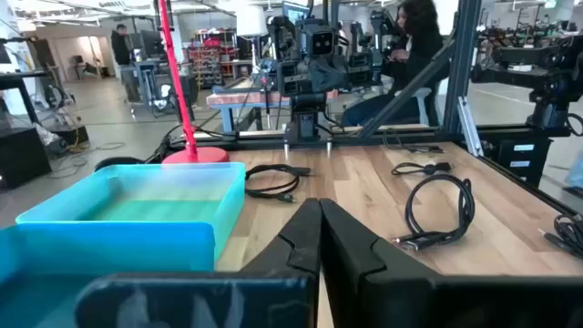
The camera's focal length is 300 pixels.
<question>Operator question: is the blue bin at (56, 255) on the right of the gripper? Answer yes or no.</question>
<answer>No</answer>
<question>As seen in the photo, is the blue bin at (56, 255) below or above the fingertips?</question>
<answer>Below</answer>
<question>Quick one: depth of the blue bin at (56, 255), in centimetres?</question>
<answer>35.1</answer>
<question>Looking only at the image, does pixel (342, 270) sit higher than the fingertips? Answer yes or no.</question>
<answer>No</answer>
